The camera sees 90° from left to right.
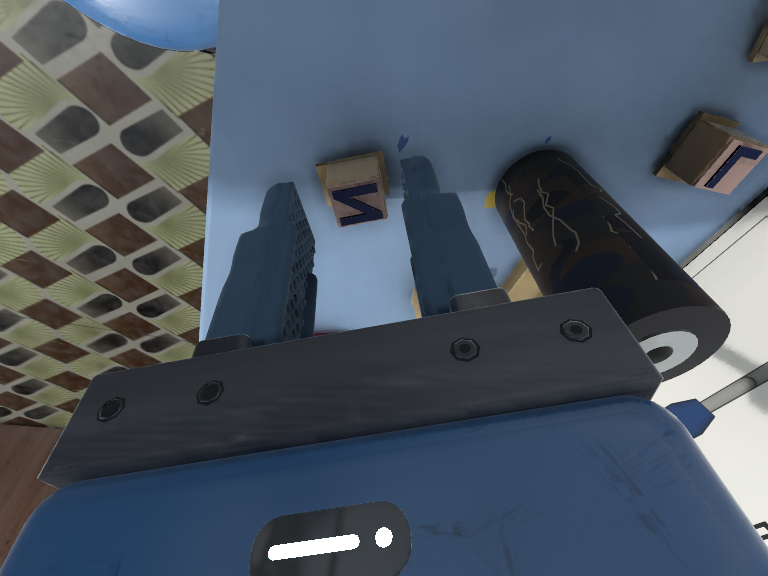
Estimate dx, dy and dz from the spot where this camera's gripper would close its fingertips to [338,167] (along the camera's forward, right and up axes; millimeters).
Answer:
(13, -8, 18)

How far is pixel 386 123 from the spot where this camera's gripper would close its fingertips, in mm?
39

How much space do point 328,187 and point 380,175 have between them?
0.86 inches

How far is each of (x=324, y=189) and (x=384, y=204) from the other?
3.3cm

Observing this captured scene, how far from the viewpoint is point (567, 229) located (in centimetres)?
13.6

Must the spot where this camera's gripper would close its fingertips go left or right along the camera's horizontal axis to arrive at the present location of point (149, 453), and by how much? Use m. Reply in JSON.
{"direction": "left", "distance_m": 0.024}

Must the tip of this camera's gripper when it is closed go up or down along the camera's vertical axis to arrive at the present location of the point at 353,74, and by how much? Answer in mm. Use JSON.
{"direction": "up", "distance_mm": 48}

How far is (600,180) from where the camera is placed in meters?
0.187

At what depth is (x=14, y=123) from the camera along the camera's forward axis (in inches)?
33.00

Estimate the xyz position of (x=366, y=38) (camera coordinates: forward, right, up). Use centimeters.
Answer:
(14.0, -0.6, 9.0)

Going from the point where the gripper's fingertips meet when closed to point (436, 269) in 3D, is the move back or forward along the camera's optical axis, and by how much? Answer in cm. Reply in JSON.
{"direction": "back", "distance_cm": 5.7}

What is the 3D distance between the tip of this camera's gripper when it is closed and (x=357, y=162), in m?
0.024

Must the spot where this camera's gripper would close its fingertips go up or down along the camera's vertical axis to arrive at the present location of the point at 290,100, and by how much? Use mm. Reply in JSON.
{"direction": "up", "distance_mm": 41}

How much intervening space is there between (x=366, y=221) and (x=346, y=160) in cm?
2.9

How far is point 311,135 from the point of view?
0.531 feet

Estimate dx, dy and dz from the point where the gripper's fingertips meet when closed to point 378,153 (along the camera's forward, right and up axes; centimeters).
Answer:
(1.6, 0.9, 2.5)

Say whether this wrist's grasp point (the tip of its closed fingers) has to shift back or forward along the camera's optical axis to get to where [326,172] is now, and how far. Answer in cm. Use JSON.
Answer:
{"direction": "forward", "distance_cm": 2.0}

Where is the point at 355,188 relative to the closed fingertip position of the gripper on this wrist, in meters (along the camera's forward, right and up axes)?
(0.002, 0.000, 0.006)

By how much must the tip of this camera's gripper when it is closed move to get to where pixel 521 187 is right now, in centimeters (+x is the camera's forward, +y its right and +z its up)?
(1.5, 7.0, 1.0)

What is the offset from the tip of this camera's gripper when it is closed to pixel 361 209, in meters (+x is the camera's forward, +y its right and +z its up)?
(0.009, 0.002, -0.001)
